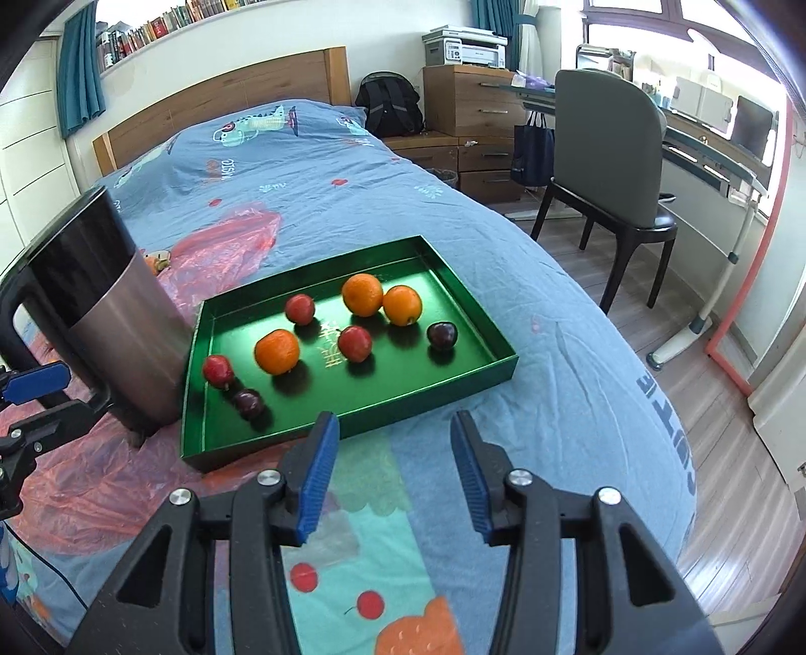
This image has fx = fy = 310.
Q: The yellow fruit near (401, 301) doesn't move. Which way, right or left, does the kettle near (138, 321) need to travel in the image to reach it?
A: right
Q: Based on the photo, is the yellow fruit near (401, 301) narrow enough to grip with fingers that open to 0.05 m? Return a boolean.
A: true
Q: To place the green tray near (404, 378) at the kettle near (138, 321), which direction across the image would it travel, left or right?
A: left
